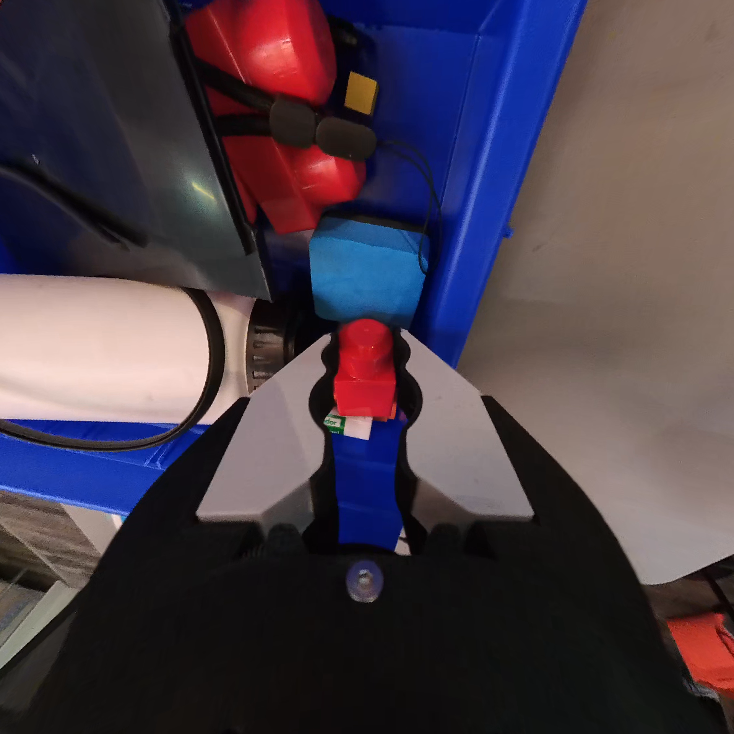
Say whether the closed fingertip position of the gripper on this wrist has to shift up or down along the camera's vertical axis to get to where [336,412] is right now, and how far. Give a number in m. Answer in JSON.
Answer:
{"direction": "down", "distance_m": 0.042}

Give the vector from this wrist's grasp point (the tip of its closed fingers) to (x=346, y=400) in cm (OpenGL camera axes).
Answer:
(-1.1, -3.3, -0.6)

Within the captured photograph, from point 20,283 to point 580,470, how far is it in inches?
13.80

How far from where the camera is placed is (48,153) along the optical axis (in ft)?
0.367

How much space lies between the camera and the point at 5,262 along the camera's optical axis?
18.4 centimetres

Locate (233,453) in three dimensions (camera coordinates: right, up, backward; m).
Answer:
(-0.033, -0.021, -0.075)

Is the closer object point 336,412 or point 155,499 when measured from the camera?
point 155,499

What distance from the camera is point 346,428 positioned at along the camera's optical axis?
0.187 m

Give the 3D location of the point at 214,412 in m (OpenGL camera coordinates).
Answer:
(-0.068, -0.020, -0.137)

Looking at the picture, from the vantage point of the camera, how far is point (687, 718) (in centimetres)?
4.0

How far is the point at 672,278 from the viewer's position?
14.8cm

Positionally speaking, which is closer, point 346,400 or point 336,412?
point 346,400

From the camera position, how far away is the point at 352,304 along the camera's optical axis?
146mm

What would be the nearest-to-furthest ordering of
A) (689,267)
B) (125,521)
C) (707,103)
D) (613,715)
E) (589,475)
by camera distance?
(613,715)
(125,521)
(707,103)
(689,267)
(589,475)

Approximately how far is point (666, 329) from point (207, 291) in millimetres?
227

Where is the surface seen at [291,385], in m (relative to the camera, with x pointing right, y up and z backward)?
(-0.024, -0.006, -0.098)

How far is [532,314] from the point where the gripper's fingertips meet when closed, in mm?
93

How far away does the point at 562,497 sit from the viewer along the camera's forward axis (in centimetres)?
6.6

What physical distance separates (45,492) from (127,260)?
13.1 cm

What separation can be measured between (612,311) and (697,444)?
0.126 m

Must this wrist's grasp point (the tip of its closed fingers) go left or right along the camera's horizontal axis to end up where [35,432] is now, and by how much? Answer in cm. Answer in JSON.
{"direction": "left", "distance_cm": 13.2}

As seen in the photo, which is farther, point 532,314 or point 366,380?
point 532,314

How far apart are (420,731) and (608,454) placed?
0.816ft

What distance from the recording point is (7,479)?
0.530 ft

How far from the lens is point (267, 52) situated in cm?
8.2

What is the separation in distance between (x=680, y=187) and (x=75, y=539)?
3766mm

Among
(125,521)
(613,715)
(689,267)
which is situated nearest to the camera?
(613,715)
